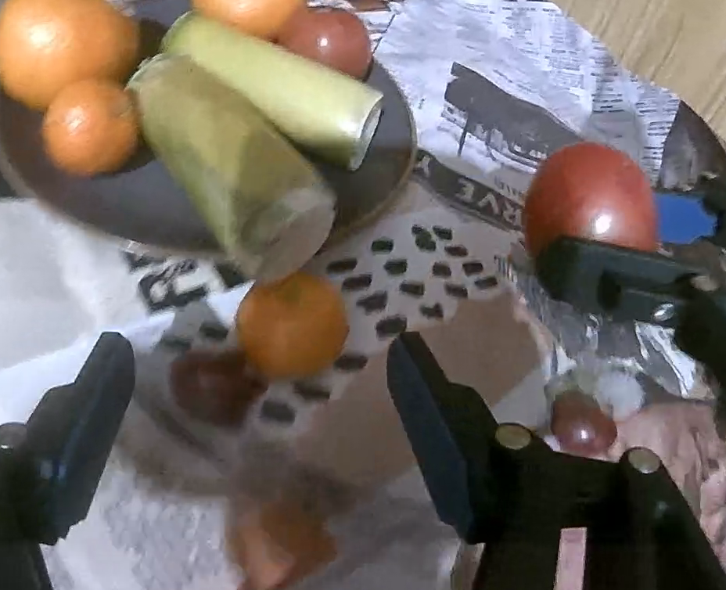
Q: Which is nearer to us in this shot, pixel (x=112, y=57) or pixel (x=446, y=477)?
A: pixel (x=446, y=477)
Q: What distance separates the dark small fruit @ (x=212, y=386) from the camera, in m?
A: around 0.132 meters
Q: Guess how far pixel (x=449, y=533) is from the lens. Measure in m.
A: around 0.138 meters
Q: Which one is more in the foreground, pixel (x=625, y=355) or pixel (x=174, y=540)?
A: pixel (x=174, y=540)
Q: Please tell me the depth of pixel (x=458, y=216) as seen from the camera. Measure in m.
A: around 0.219 meters
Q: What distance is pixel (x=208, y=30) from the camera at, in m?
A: around 0.186 meters
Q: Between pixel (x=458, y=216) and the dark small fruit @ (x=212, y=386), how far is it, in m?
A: around 0.138 meters
